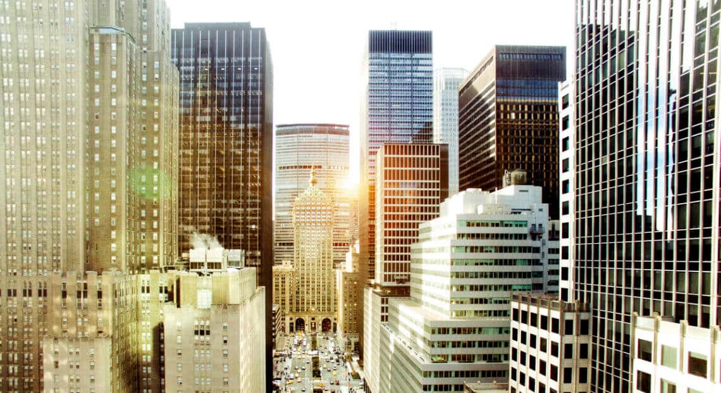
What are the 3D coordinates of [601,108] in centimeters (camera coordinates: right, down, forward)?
(3114, -1138, 7419)

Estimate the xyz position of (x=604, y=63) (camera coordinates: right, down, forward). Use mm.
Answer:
(31420, -17116, 73875)

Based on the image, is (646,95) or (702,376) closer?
(702,376)

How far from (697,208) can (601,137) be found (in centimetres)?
1904

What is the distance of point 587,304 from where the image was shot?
75.0m

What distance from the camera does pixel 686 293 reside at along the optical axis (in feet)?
189

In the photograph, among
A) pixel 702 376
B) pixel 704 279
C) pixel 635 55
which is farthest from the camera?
pixel 635 55

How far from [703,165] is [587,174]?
2129 cm

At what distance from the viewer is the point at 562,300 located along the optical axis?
79.3 meters

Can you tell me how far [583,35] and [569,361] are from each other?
44.1 metres

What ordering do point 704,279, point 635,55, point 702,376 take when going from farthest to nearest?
point 635,55 → point 704,279 → point 702,376

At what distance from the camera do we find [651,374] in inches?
2136

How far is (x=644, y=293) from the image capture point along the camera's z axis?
6462cm

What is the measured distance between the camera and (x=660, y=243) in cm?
6262

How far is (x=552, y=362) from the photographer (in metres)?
75.6

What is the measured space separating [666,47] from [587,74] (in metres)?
15.3

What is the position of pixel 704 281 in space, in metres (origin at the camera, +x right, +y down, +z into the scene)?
(33.49, 8.26, 55.84)

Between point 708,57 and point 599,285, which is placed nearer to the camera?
point 708,57

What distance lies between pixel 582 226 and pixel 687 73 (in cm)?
2599

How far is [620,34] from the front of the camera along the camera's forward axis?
70.8 m

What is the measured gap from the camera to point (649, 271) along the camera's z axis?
6397 cm

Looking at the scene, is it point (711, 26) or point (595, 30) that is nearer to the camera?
point (711, 26)

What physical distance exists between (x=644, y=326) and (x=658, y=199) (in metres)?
14.9
